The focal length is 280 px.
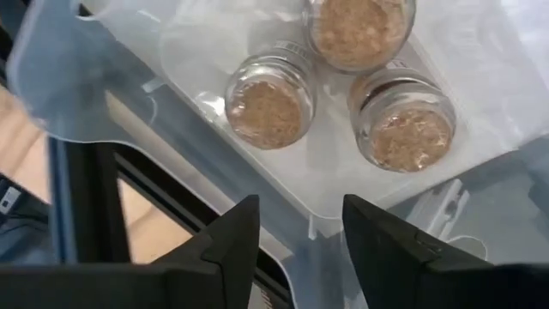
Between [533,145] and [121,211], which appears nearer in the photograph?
[121,211]

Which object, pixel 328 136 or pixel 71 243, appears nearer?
pixel 71 243

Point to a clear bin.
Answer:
(283, 185)

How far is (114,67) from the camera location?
0.510ft

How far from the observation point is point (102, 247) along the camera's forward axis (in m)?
0.10

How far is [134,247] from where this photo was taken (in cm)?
29.0

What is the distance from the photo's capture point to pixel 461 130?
0.557ft

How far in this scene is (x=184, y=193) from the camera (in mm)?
219

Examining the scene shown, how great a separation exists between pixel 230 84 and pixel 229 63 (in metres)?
0.06

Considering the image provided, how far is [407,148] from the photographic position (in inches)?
4.28

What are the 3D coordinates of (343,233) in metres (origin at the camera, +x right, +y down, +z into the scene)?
(0.055, 0.064, 0.231)

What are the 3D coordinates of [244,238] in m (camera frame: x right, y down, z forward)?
(-0.009, 0.022, 0.076)

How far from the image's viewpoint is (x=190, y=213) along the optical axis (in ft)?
0.72

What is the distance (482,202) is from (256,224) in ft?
0.60

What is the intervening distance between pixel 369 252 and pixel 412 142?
0.05 metres

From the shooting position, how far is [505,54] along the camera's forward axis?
0.474 feet

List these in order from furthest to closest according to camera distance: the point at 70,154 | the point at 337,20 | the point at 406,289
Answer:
the point at 70,154
the point at 337,20
the point at 406,289

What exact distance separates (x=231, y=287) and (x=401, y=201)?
17.3cm
